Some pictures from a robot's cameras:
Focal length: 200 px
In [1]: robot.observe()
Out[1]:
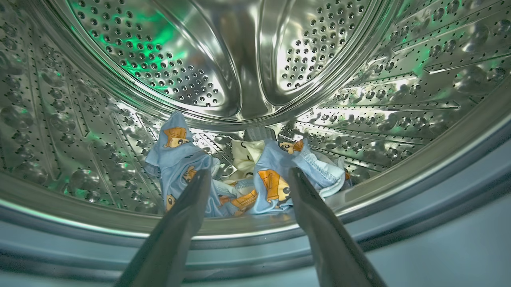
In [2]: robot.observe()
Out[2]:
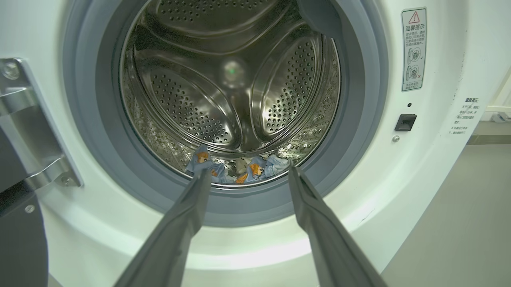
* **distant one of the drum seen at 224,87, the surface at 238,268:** The drum seen at 224,87
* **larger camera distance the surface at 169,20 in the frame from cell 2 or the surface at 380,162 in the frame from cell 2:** The surface at 169,20 in the frame from cell 2
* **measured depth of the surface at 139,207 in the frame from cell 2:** 256 mm
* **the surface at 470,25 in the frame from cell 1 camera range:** 203 mm
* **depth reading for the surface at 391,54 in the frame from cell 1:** 288 mm
